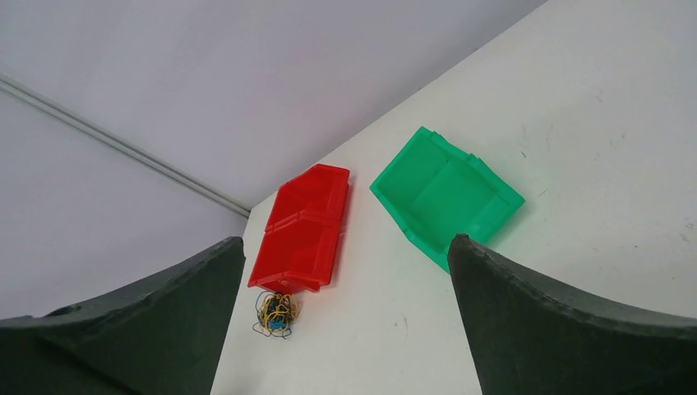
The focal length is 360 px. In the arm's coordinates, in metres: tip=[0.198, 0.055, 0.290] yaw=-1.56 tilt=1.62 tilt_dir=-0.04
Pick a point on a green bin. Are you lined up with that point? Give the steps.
Green bin: pixel (444, 197)
Where the gripper would land if lowered vertically: (592, 384)
Gap right in the picture ≈ -0.085 m
Gap up in the picture ≈ 0.271 m
Picture right, in the arm's axes = (cos(yaw), sin(yaw)) = (cos(-1.56), sin(-1.56)) = (0.011, -1.000)
Picture up, in the arm's axes = (-sin(yaw), cos(yaw)) = (1.000, 0.011)
Move = gap right × picture right + gap up × picture up = -0.085 × (0.011, -1.000) + 0.271 × (1.000, 0.011) = (0.270, 0.088) m
Target = tip + move = (0.198, 0.055) + (0.270, 0.088) = (0.468, 0.143) m
Distance to move = √(0.270² + 0.088²) = 0.284 m
Lined up (within 0.02 m)? 0.284 ≥ 0.02, so no
